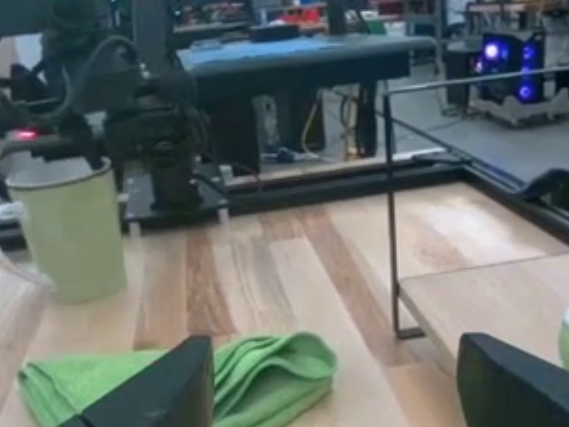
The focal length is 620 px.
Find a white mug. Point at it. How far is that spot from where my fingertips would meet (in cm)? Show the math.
Where the fingertips would meet: at (336, 354), depth ~ 10.9 cm
White mug: at (69, 228), depth ~ 56.8 cm
Ahead = object depth - fingertip depth = 56.8 - 10.9 = 45.9 cm
Right of the fingertips ~ -20.2 cm
Down from the fingertips ~ -3.8 cm
Distance = sqrt(ahead**2 + right**2 + down**2) = sqrt(45.9**2 + (-20.2)**2 + (-3.8)**2) = 50.3 cm
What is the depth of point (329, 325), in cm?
48.7
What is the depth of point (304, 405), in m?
0.38
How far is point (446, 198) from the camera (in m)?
0.74
